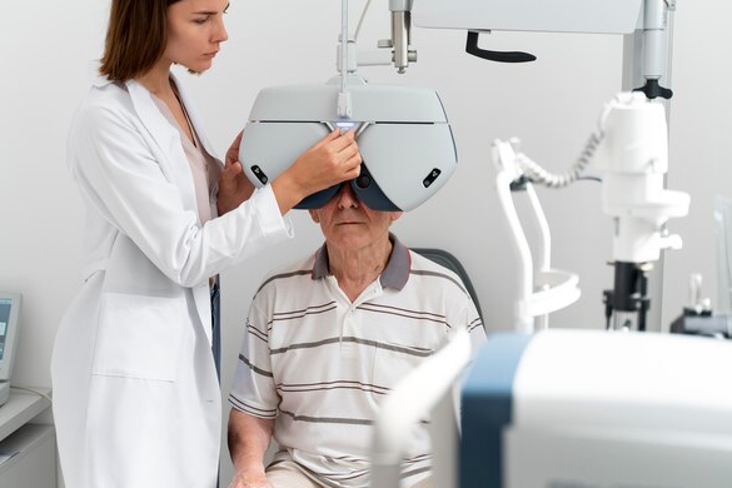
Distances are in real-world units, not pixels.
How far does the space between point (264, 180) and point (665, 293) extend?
1.19 metres

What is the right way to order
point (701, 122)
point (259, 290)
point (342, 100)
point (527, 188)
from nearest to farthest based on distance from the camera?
point (527, 188)
point (342, 100)
point (259, 290)
point (701, 122)

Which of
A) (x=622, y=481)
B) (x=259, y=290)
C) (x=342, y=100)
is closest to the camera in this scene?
(x=622, y=481)

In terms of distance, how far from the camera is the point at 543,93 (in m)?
2.45

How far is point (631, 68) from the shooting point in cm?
182

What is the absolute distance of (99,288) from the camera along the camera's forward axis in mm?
1874

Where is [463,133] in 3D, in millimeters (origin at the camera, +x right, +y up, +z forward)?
(248, 281, 2496)

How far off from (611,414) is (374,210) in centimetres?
106

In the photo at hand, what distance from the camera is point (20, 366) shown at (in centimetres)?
282

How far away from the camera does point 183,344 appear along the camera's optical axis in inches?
72.7

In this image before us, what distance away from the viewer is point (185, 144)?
1.93 metres

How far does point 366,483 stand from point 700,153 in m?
1.20

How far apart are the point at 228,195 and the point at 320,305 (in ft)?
0.98

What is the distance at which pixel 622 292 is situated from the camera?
110 cm

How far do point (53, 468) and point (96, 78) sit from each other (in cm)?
139

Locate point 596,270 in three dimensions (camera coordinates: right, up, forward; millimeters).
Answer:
(584, -68, 2499)

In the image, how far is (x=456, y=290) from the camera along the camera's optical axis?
1945 millimetres

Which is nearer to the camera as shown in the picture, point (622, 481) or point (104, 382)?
point (622, 481)

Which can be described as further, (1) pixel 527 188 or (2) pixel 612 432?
(1) pixel 527 188

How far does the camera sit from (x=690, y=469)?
0.85m

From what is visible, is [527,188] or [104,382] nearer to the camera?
[527,188]

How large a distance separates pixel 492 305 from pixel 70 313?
3.71 ft

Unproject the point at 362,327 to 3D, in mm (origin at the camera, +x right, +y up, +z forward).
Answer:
(-7, -164, 1939)
